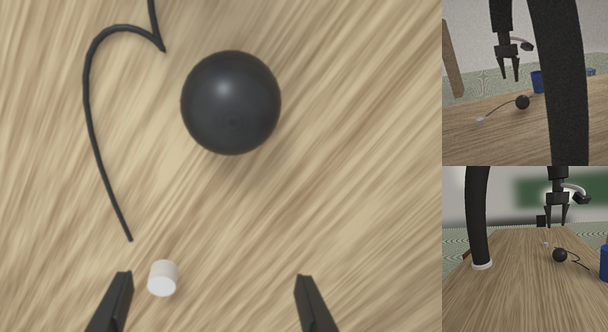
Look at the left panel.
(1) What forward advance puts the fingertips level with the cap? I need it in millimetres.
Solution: 126
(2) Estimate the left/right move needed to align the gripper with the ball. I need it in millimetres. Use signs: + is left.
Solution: -9
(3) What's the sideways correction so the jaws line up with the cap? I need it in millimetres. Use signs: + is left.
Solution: +52
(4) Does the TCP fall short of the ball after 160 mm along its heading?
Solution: Nope
